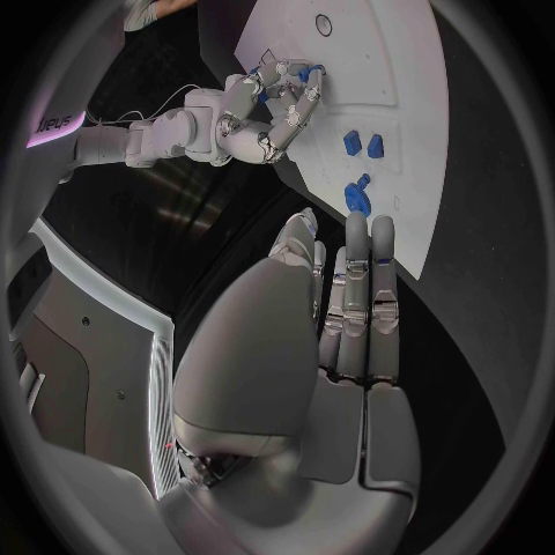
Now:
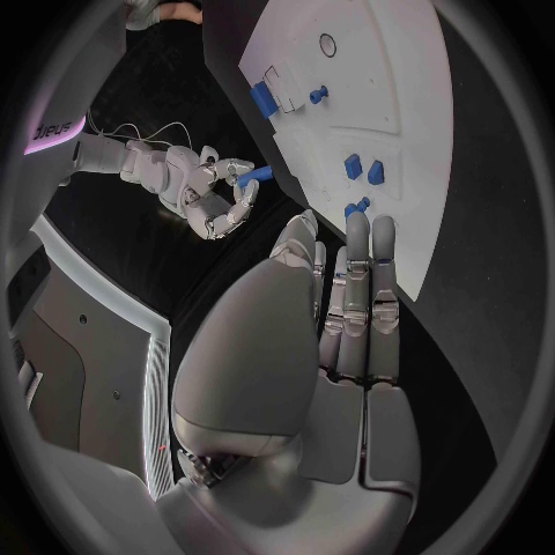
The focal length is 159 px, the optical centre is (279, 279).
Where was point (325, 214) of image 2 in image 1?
[325, 198]
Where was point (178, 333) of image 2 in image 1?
[181, 330]
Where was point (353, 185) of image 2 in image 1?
[352, 163]
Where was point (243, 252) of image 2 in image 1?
[243, 246]
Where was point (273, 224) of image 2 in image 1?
[273, 216]
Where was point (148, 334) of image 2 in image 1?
[151, 333]
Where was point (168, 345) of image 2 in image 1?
[171, 342]
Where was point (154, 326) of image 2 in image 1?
[157, 325]
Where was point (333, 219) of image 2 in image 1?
[333, 202]
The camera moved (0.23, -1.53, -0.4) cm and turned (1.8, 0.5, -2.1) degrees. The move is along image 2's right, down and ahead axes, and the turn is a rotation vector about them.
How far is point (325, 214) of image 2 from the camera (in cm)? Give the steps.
In image 1: (325, 198)
Lens distortion: too large to triangulate
Depth by eye ≈ 39.7 cm
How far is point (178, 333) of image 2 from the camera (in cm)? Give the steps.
In image 1: (181, 330)
Lens distortion: too large to triangulate
Depth by eye ≈ 160.9 cm
